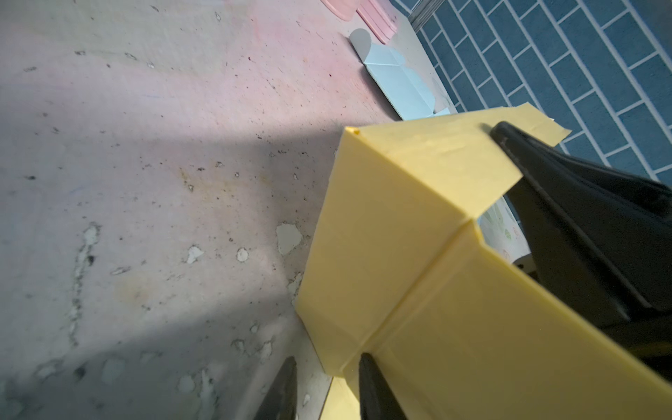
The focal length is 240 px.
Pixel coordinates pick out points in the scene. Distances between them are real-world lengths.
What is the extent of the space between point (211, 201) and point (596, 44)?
0.79 metres

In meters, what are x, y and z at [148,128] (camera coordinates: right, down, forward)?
(-0.093, -0.049, 0.123)

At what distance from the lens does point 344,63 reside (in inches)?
11.64

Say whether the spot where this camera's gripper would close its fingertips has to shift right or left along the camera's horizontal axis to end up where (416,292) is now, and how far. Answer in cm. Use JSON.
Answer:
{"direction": "right", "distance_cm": 2.7}

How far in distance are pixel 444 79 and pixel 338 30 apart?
513mm

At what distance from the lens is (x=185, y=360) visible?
98 millimetres

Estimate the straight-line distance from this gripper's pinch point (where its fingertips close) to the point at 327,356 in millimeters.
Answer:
33

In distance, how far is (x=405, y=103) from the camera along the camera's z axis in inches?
14.55

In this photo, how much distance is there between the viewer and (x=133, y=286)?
0.10 m

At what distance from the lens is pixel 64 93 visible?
10.7 centimetres

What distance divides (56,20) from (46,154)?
0.240 feet

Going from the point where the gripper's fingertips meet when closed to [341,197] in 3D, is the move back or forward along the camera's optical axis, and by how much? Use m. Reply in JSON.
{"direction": "back", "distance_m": 0.018}

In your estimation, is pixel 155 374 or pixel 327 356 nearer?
pixel 155 374

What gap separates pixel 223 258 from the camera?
0.12 m

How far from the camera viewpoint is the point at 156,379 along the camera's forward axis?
0.298ft

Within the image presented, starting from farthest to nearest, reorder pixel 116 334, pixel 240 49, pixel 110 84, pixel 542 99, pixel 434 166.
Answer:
pixel 542 99, pixel 240 49, pixel 110 84, pixel 116 334, pixel 434 166

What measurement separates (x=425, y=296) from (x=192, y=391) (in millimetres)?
98

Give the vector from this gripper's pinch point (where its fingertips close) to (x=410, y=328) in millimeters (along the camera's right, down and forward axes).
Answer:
(27, -22, -20)

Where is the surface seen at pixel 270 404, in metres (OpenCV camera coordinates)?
(-0.017, 0.047, 0.069)

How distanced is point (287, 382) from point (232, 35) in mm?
231

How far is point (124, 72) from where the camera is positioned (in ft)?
0.41

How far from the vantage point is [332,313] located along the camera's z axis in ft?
0.35

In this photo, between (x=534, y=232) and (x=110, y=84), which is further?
(x=110, y=84)

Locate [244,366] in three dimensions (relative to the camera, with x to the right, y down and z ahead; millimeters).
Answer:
(-39, 60, 110)

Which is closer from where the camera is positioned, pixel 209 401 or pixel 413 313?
pixel 413 313

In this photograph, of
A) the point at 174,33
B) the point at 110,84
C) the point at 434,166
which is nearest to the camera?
the point at 434,166

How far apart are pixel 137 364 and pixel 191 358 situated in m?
0.02
